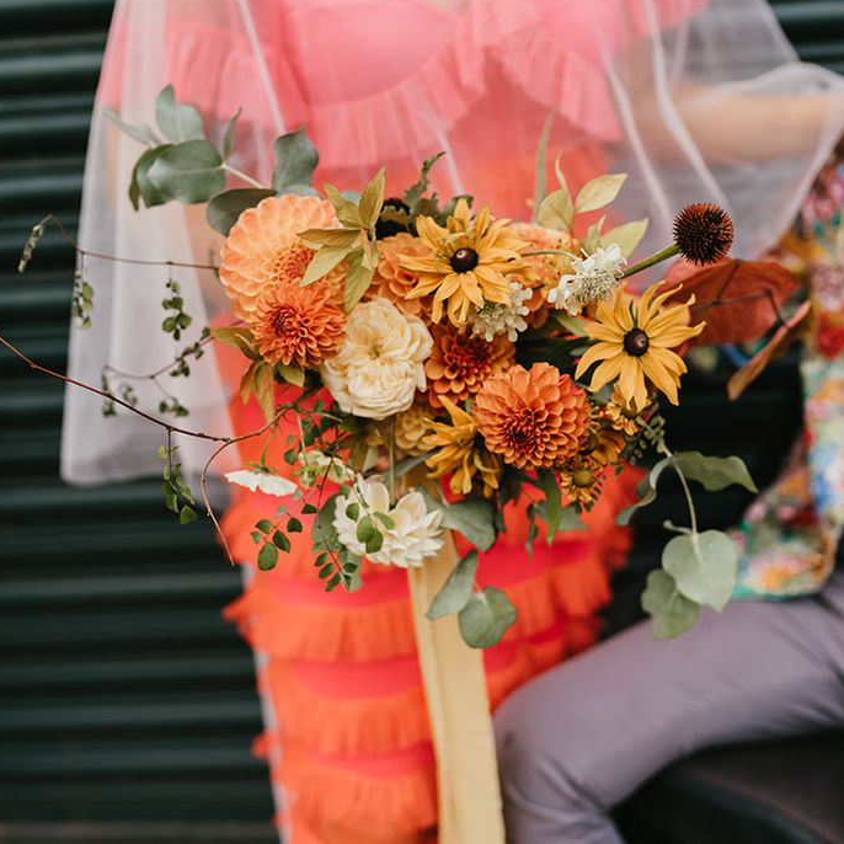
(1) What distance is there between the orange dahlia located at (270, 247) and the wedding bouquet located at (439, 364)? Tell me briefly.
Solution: Straight line: 5.6 in.
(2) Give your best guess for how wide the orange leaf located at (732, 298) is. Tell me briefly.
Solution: Looks like 2.6 in.
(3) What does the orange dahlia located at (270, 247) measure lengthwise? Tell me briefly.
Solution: around 3.6 in
